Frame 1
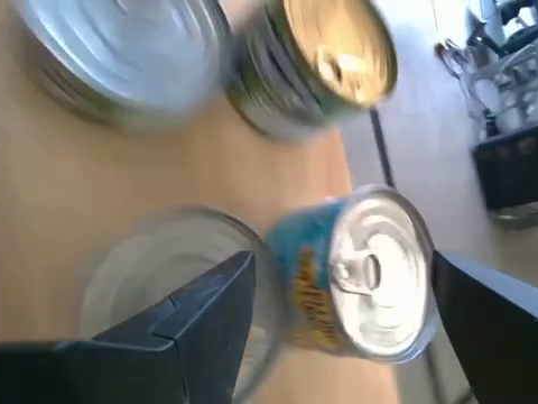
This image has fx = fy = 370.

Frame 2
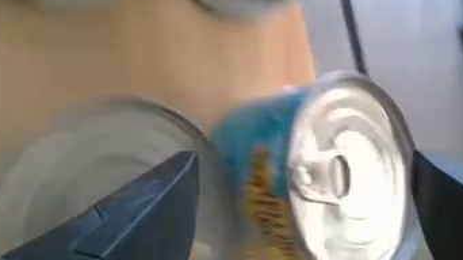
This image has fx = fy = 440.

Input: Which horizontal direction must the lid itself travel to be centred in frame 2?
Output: Left
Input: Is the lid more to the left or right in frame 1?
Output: Right
